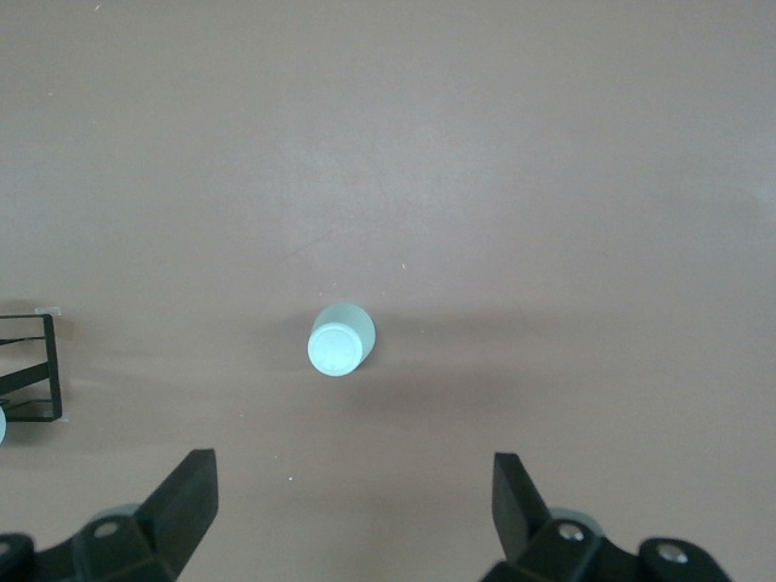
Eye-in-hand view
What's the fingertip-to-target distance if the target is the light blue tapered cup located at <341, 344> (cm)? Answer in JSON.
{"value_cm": 31.5}

